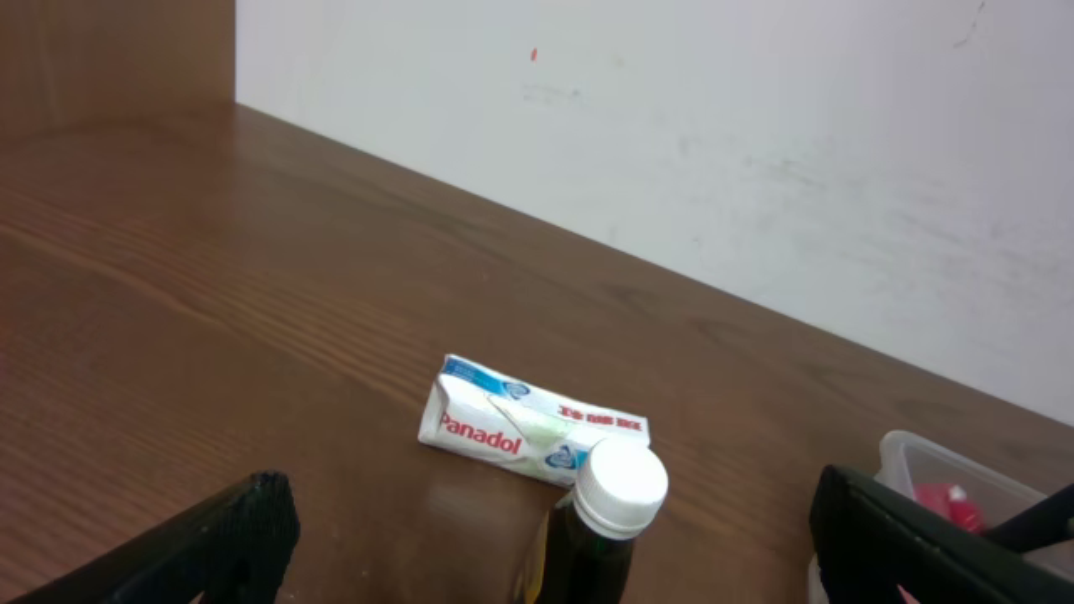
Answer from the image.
(1) To grasp the white cap at 621,487, what opening width is needed (m)? No need to be exact. Number only.
Solution: 0.03
(2) What depth does the camera see the white cap at 621,487 at (m)? No need to be exact. Number only.
Solution: 0.18
